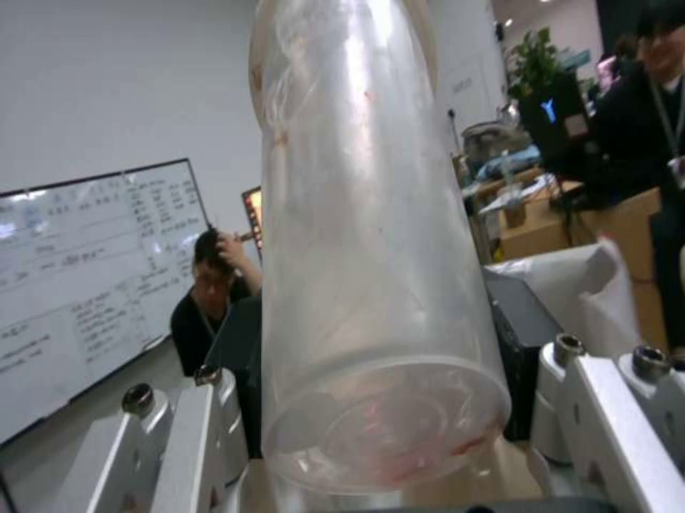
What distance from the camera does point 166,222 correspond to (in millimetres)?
2519

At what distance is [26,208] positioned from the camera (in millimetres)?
1867

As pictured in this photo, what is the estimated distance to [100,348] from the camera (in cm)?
205.3

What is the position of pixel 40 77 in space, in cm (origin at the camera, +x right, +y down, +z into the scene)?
(-189.7, -86.6, 215.7)

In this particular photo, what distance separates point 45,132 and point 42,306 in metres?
0.869

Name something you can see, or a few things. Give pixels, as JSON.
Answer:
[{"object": "cup", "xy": [364, 250]}]

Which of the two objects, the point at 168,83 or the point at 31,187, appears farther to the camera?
the point at 168,83

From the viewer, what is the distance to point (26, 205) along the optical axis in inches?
73.59

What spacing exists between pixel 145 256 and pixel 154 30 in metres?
1.506

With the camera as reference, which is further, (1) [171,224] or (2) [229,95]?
(2) [229,95]

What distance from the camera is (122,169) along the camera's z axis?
247.8cm

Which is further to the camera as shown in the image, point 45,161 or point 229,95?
point 229,95

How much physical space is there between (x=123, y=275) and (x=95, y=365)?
17.44 inches

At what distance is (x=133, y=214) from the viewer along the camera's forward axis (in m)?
2.333

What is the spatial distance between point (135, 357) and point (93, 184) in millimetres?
861

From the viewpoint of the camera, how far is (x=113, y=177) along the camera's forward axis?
7.435 ft

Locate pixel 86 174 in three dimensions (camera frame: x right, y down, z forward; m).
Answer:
(-1.697, -0.427, 2.284)

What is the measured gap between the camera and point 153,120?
2715 mm
